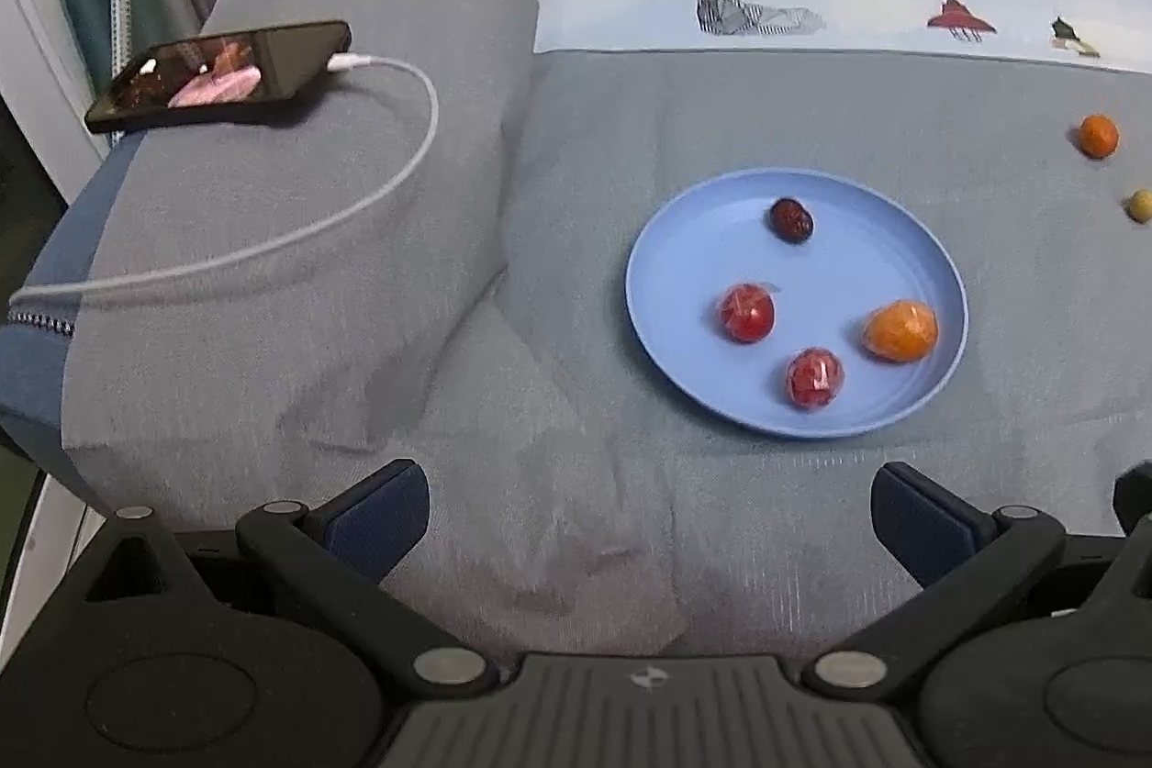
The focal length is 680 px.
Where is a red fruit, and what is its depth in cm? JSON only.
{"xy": [748, 316], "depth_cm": 36.8}
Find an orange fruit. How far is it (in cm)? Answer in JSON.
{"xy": [901, 332], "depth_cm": 35.3}
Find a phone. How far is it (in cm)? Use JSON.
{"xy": [228, 76], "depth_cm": 28.6}
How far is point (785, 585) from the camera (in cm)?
29.6
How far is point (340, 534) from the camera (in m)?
0.100
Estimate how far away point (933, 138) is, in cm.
50.5
